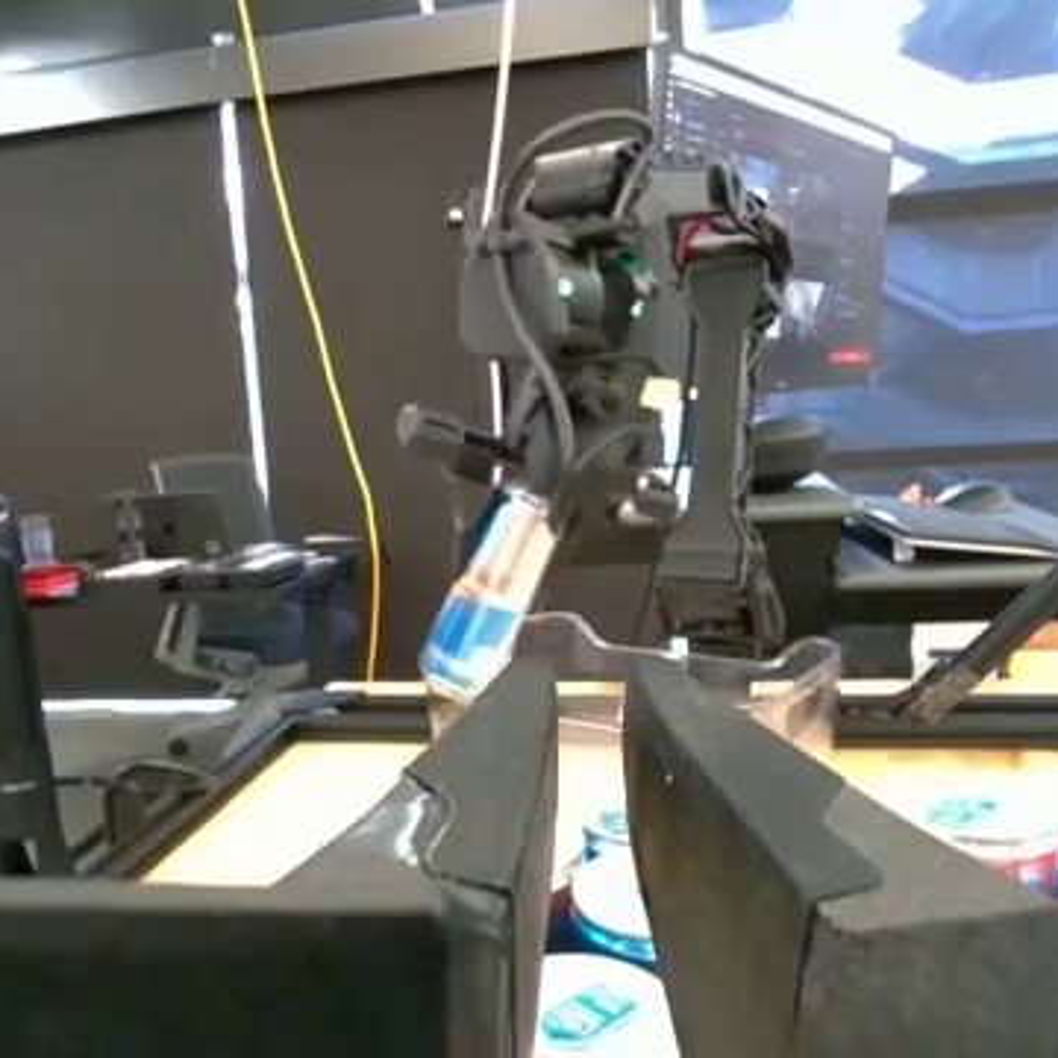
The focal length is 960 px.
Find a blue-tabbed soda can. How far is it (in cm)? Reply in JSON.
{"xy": [495, 592], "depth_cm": 54.1}
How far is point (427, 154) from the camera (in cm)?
296.9
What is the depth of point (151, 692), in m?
3.433
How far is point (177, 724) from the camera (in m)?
3.313
